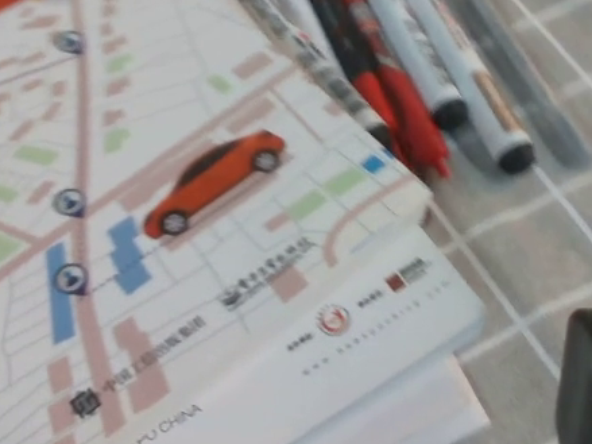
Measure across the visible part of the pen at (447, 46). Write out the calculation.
Real size ≈ 1.5 cm
Edge pixels: (437, 52), (466, 35)
Size in the image = √((466 − 437)² + (52 − 35)²) = 34 px
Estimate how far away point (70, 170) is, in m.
0.288
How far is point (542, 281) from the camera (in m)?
0.308
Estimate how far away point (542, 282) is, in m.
0.308
